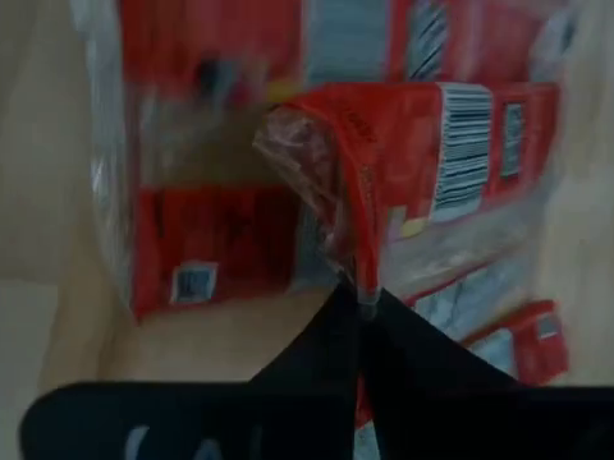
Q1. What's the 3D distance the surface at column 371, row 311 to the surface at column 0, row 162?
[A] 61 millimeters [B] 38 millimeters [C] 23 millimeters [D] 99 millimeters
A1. D

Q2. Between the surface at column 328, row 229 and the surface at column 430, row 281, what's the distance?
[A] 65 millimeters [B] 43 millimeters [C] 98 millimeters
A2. C

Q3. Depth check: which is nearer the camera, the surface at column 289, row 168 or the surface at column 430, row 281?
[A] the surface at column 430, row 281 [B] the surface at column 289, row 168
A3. B

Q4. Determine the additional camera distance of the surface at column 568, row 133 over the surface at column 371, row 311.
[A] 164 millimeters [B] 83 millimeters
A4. A

